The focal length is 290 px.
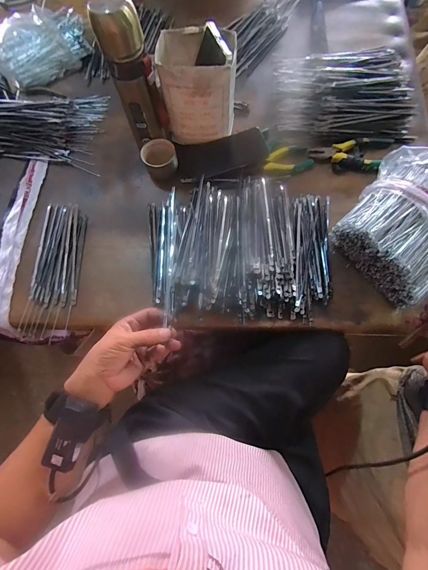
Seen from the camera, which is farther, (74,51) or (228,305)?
(74,51)

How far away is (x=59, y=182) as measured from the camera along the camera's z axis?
580mm

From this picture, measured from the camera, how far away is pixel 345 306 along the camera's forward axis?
479 millimetres

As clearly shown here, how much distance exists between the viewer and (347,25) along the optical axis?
0.660 m

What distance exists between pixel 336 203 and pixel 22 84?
71.5cm

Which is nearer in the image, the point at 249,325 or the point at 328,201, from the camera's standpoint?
the point at 249,325

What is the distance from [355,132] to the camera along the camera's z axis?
0.557 m

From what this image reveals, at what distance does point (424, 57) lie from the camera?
0.887 metres

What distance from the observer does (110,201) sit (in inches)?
22.14

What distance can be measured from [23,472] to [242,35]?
0.871 m

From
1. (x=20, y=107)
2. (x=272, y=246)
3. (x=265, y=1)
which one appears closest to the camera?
(x=272, y=246)

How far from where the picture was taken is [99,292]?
501 millimetres

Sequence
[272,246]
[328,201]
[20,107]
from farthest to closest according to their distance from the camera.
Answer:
1. [20,107]
2. [328,201]
3. [272,246]

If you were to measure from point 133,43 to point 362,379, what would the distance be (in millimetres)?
737

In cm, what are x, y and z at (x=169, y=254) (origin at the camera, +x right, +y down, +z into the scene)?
(-7.8, -5.4, 50.4)

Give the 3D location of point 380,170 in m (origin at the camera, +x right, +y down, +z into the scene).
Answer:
(0.298, -0.205, 0.517)

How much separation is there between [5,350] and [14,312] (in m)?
0.777

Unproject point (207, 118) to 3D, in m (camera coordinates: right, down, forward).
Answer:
(-0.011, -0.300, 0.520)

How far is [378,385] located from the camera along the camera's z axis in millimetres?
589

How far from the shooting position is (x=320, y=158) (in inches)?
21.79

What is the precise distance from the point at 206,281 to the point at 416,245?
1.024 feet

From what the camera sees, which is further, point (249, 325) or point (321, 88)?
point (321, 88)

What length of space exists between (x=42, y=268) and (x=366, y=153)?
636 mm
